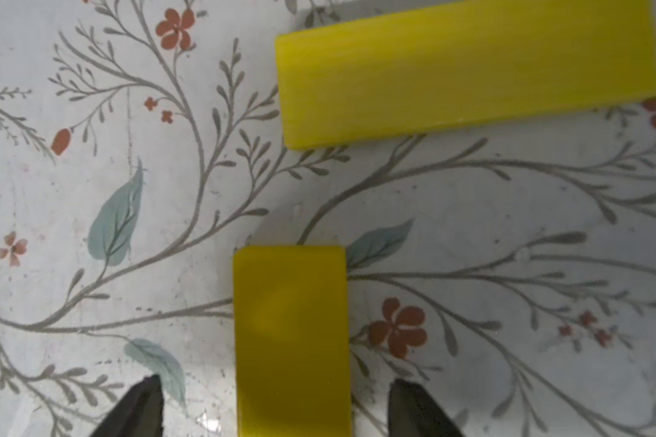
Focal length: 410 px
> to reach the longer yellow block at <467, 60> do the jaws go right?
Yes
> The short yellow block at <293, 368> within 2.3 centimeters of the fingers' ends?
Yes
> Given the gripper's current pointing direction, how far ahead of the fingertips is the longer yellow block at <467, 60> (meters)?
0.039 meters from the fingertips.
